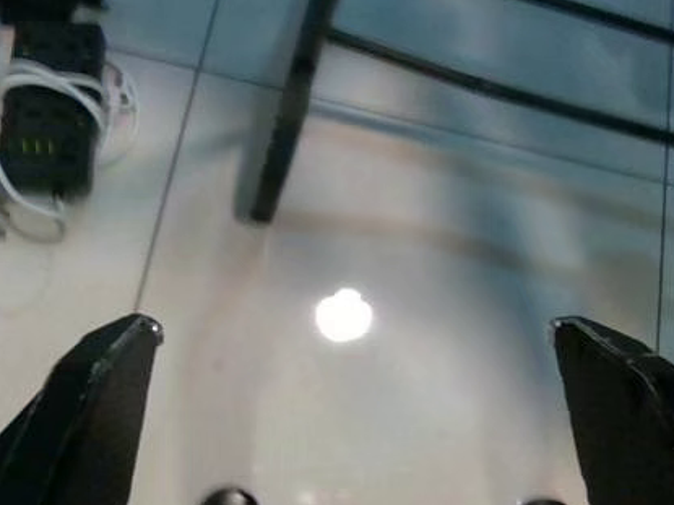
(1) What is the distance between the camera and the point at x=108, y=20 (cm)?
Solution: 72.3
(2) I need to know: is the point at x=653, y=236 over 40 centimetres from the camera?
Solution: Yes
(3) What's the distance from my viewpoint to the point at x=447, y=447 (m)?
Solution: 0.697
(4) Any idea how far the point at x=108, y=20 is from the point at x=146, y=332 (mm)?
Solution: 710
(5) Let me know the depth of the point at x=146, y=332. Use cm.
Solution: 10.8
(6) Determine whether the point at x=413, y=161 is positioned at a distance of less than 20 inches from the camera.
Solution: No
